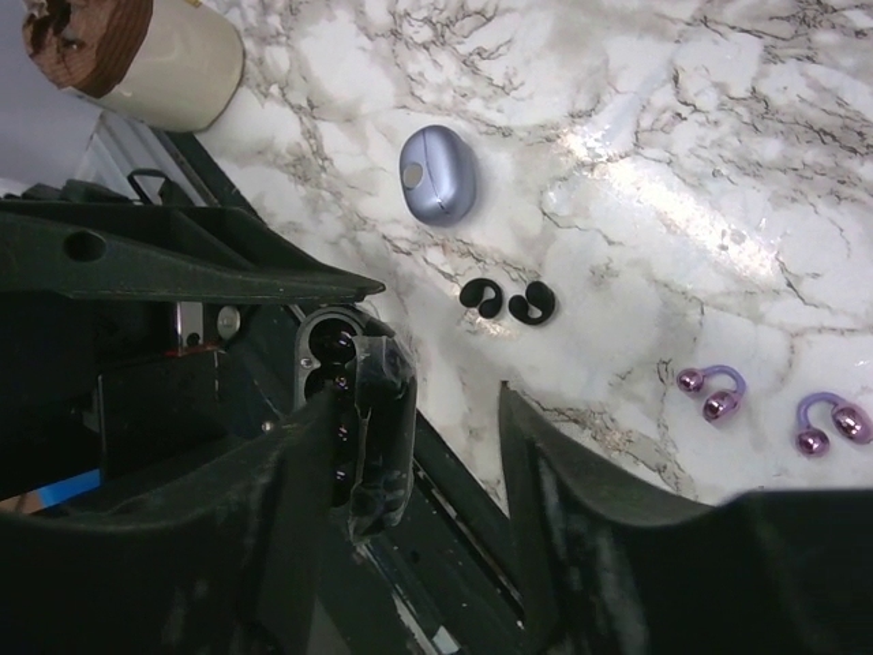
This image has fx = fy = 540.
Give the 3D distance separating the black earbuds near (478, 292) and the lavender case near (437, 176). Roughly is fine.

approx. 7 cm

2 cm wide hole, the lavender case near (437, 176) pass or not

no

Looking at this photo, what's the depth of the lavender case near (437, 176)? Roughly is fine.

approx. 33 cm

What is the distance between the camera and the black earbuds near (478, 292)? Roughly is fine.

approx. 33 cm

